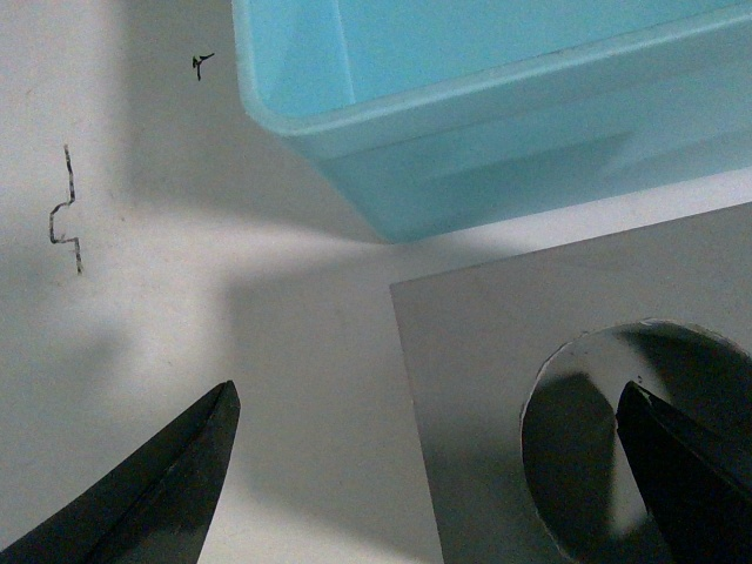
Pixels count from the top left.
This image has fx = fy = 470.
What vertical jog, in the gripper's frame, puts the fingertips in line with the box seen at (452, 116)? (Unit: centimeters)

up: 5.2 centimeters

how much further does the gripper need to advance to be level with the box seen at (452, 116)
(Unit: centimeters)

2.5 centimeters

